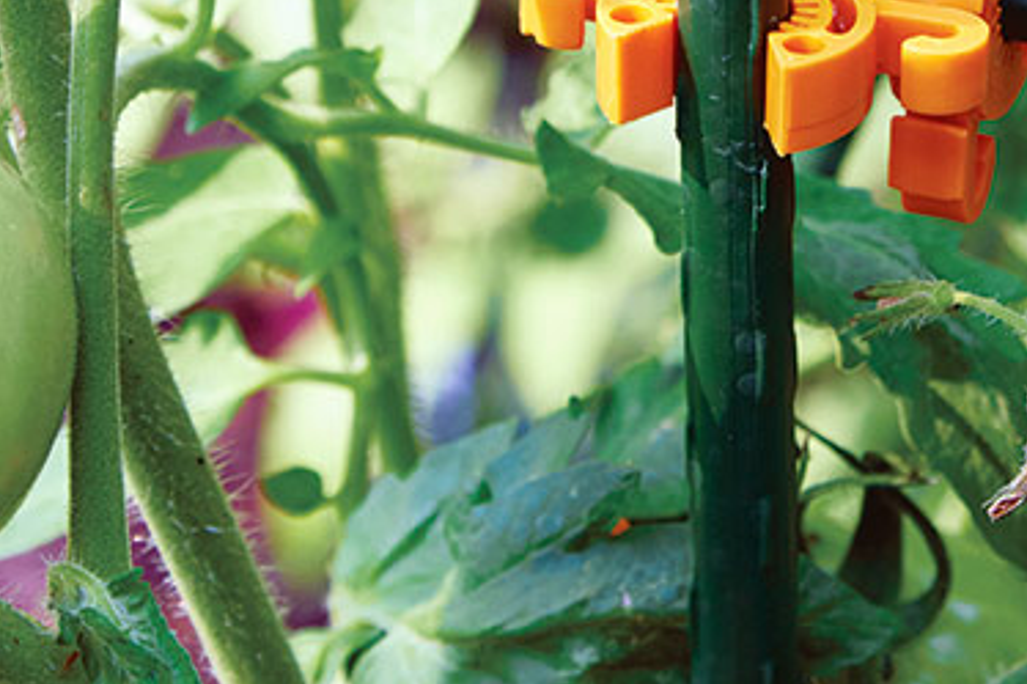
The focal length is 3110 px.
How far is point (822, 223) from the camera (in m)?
0.436
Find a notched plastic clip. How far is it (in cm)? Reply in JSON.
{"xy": [849, 17], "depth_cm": 36.2}
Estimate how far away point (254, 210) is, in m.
0.492
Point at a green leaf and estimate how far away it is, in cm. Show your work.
Pixel: (542, 589)
Edge pixels: (344, 633), (816, 567)
Apparent size = sqrt((816 - 344)^2 + (633 - 567)^2) = 477 px
Real size: about 6.4 cm
Distance from the camera = focal length * real size / apparent size = 3110 * 6.4 / 477 = 41.7 cm
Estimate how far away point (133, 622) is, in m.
0.345
